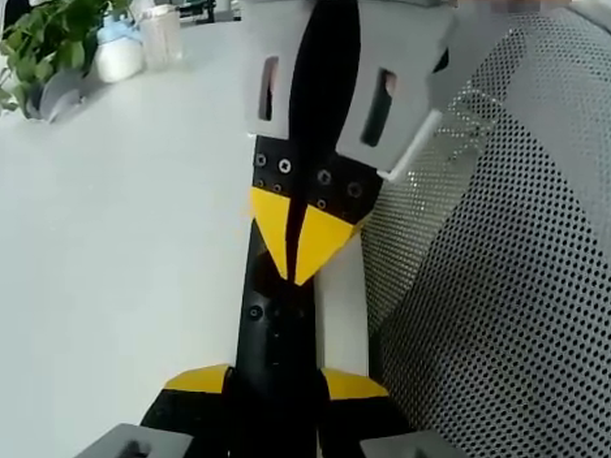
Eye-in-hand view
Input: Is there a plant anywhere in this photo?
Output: Yes, a leafy green one.
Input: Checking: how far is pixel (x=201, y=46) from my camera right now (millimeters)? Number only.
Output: 590
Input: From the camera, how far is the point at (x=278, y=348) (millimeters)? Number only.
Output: 126
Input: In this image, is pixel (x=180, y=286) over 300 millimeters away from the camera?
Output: No.
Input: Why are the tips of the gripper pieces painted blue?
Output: They aren't blue; the coloured parts of the gripper are yellow.
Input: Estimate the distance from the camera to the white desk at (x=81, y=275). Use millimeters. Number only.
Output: 145
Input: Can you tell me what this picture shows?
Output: It shows black, yellow and pale gripper parts over a white surface, with a grey perforated mesh on the right and a green plant and small containers in the top left.
